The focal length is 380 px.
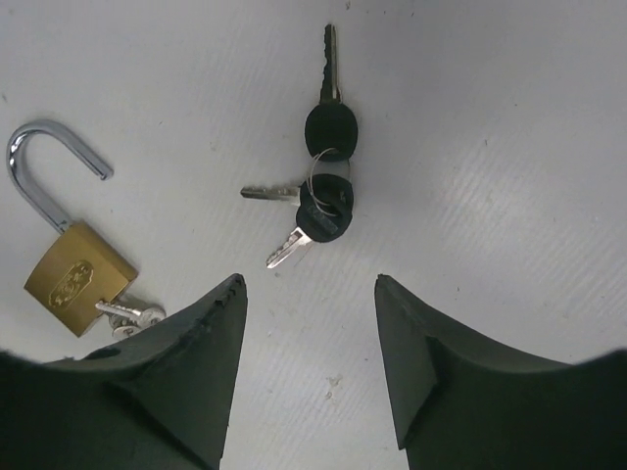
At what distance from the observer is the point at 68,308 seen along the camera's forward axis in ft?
0.82

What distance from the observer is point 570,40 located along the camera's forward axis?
0.535ft

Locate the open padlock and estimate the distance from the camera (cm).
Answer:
(71, 266), 23.8 cm

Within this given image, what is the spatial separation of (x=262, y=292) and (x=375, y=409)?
10.8 cm

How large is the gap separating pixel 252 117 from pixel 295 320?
12.2cm

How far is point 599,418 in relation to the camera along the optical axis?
3.8 cm

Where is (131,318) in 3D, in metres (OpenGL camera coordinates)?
(-0.122, -0.054, -0.253)

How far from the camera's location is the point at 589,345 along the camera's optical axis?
0.21 metres

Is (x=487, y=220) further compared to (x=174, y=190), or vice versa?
(x=174, y=190)

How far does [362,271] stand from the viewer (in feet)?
0.71

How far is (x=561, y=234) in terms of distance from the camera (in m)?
0.19

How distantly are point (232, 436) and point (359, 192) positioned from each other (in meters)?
0.21

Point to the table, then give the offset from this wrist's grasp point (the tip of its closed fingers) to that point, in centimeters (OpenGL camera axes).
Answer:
(509, 147), offset (9.5, 6.1, -3.2)

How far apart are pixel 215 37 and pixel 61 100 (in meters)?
0.10

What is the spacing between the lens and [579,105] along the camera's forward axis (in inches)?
6.70

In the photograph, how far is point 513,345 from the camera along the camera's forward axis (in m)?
0.21

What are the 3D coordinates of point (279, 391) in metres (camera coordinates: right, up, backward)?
(-0.024, -0.105, -0.259)

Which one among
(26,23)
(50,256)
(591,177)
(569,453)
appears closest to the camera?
(569,453)

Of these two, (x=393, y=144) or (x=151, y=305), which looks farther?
(x=151, y=305)
